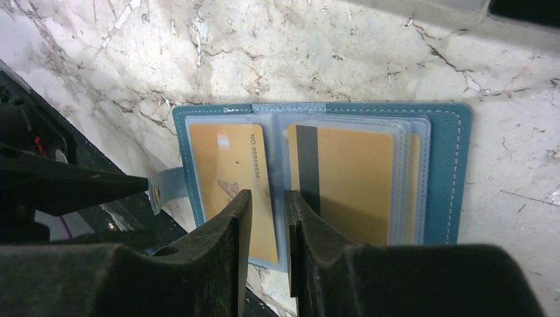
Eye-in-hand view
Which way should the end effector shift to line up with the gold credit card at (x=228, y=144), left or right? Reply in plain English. Measured against the claw, the gold credit card at (x=228, y=144) lies left.
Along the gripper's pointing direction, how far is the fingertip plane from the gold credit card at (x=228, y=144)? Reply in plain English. In the gripper's forward direction, the gap from the tips to the gold credit card at (x=228, y=144) measures 0.034 m.
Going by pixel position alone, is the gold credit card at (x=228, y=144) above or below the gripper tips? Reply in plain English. In the picture, the gold credit card at (x=228, y=144) is above the gripper tips.
